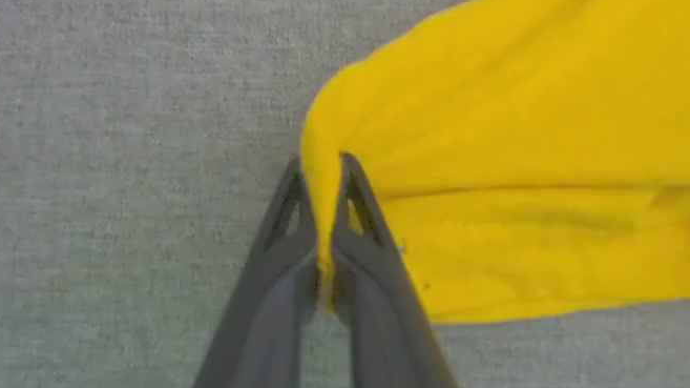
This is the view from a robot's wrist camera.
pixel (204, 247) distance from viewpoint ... 11.1 centimeters
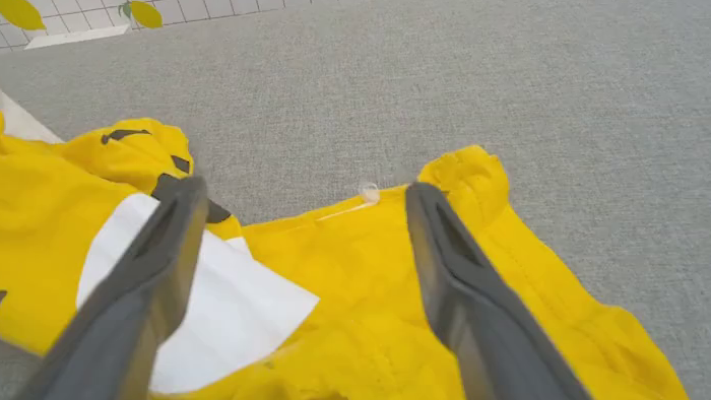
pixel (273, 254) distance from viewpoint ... 20.8 centimeters
